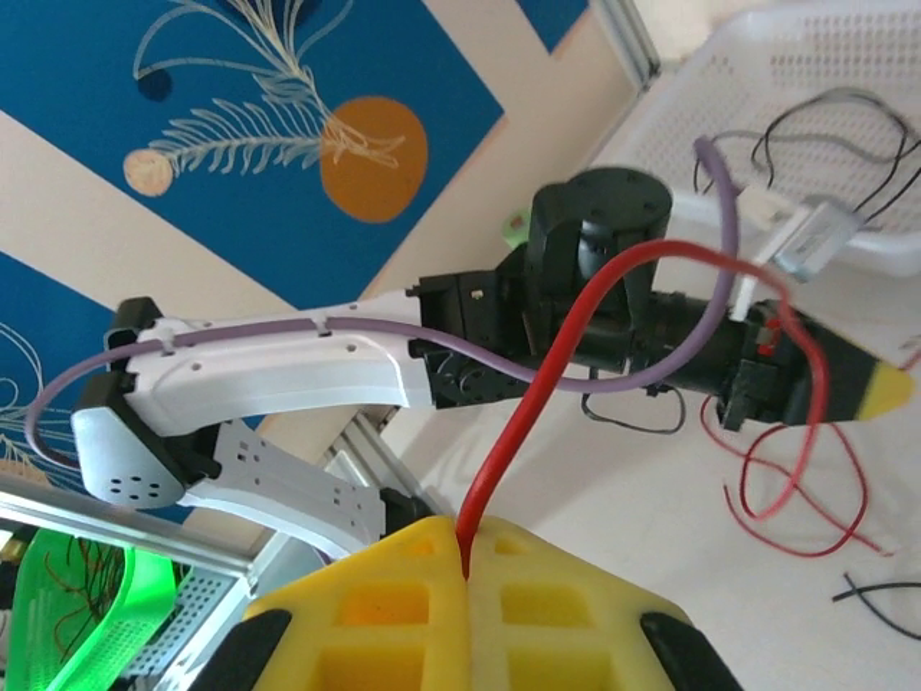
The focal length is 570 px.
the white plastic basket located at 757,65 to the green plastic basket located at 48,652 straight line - 1.25m
